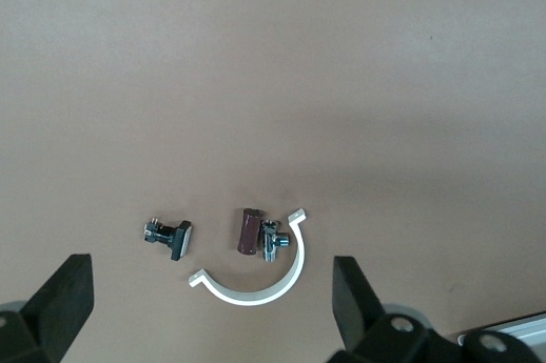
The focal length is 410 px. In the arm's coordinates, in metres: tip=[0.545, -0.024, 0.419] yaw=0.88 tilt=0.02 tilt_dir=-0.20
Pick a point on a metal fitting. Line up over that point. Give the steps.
Metal fitting: at (271, 240)
Going straight down, the gripper lands at: (228, 135)
Error right in the picture ≈ 0.059 m
Error up in the picture ≈ -0.153 m
Picture right, in the arm's axes = (cos(yaw), sin(yaw)) = (cos(0.88), sin(0.88)) = (0.637, 0.771)
Picture up, in the arm's axes = (-sin(yaw), cos(yaw)) = (-0.771, 0.637)
Move = error right × picture right + error up × picture up = 0.059 × (0.637, 0.771) + (-0.153) × (-0.771, 0.637) = (0.156, -0.052) m
Goal = tip + move = (0.545, -0.024) + (0.156, -0.052) = (0.701, -0.076) m
Distance to move = √(0.156² + (-0.052)²) = 0.164 m
Lined up before moving (within 0.02 m)? 0.164 ≥ 0.02, so no
